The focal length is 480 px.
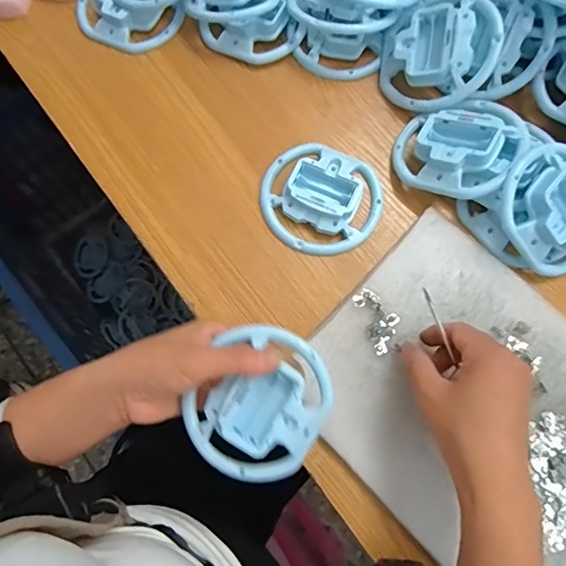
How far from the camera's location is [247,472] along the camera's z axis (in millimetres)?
326

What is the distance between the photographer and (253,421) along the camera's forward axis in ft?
1.052

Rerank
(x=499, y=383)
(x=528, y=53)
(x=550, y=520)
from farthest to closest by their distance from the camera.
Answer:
(x=528, y=53) → (x=550, y=520) → (x=499, y=383)

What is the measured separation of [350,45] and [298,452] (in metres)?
0.363

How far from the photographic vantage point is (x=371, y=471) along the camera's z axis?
364mm

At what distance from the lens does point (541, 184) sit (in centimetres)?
38.7

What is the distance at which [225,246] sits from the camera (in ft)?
1.330

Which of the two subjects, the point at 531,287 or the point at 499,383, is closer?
the point at 499,383

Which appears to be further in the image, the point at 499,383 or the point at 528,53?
the point at 528,53

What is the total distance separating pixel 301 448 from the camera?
0.331m

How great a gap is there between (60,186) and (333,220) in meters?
0.815

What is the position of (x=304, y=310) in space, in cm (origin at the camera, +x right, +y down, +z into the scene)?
(1.6, 2.3, 39.7)

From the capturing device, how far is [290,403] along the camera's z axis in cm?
32.1

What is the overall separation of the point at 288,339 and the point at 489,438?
139mm

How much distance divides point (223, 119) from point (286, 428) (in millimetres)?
282

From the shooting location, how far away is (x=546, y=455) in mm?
366

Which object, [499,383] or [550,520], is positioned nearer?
[499,383]

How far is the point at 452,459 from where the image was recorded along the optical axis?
0.968 ft

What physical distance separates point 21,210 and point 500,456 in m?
0.998

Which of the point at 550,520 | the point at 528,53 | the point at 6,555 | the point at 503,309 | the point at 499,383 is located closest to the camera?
the point at 6,555

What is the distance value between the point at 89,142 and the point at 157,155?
0.205ft

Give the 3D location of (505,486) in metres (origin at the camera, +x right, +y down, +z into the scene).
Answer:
(0.127, 0.117, 0.281)

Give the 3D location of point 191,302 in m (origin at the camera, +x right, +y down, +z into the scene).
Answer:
(-0.076, 0.017, 0.390)
